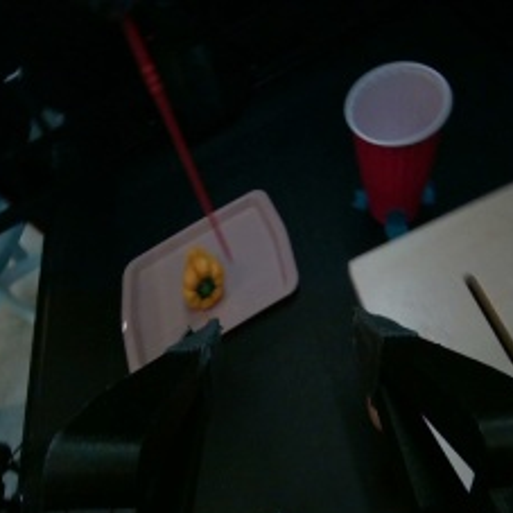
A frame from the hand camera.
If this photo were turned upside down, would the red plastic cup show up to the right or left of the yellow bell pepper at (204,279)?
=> left
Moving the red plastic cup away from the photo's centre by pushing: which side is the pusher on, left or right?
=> left
